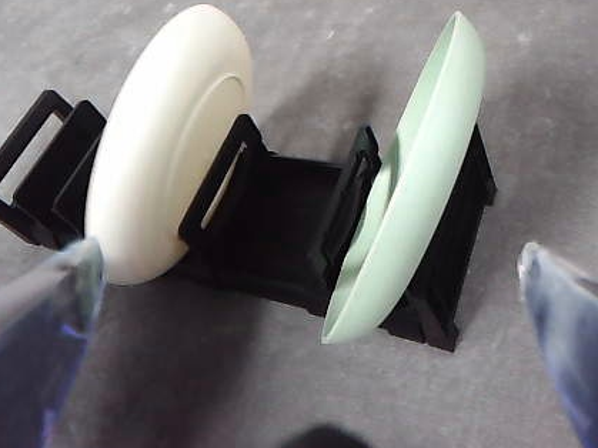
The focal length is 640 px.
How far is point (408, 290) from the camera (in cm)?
33.8
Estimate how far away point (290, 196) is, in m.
0.51
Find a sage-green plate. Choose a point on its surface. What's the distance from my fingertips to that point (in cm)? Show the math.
Where the fingertips would meet: pixel (314, 262), depth ≈ 13.4 cm
Sage-green plate: pixel (423, 160), depth ≈ 27.2 cm
Ahead = object depth − fingertip depth = 27.2 − 13.4 = 13.8 cm
Right of the fingertips ≈ 4.6 cm
Down from the fingertips ≈ -1.6 cm
Total distance = √(ahead² + right² + down²) = √(13.8² + 4.6² + (-1.6)²) = 14.6 cm
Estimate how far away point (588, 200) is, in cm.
42.0
